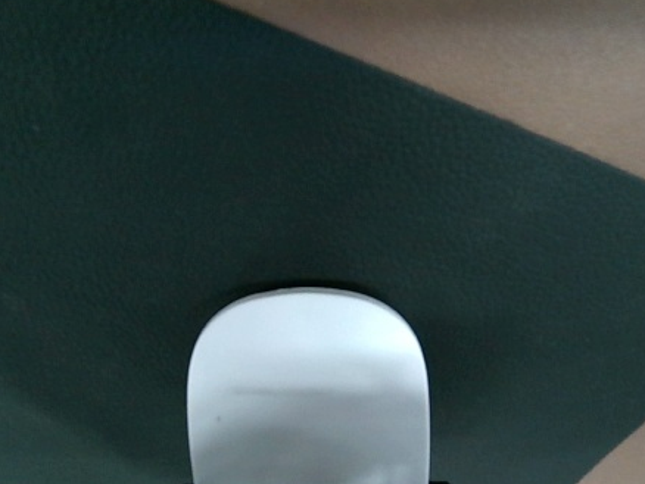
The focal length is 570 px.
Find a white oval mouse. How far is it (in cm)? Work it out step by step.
Pixel: (309, 390)
Edge pixels: (190, 451), (429, 451)
Apparent span = 429 - 190 = 239 px
True span: about 6.0 cm
Distance from the camera = focal length * true span / apparent span = 570 * 6.0 / 239 = 14.3 cm
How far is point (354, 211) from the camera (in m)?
0.13
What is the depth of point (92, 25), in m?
0.10
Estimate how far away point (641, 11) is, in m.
0.10
